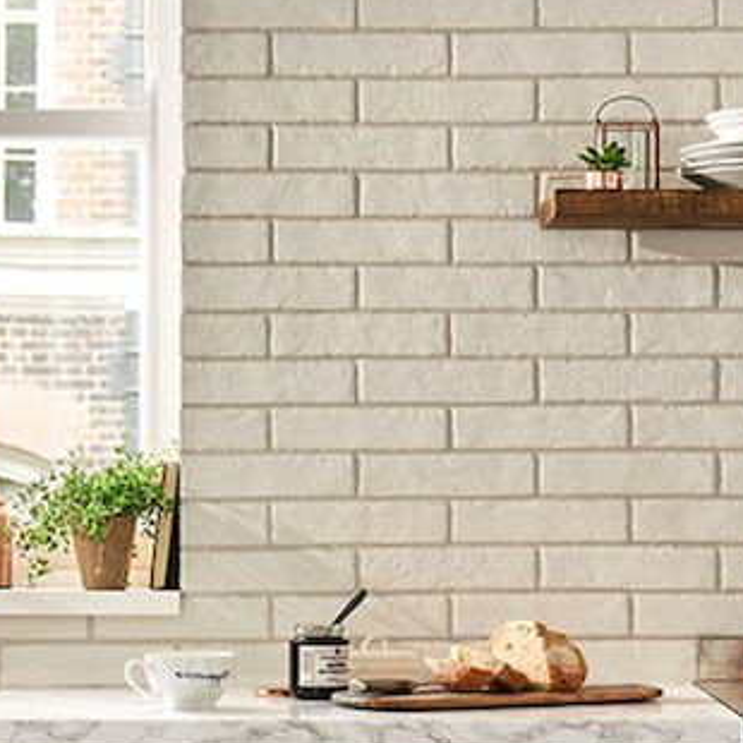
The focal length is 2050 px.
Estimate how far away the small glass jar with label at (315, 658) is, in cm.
291.6
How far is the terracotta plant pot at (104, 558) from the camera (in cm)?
323.8
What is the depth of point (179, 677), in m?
2.740
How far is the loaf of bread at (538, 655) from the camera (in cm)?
289.8
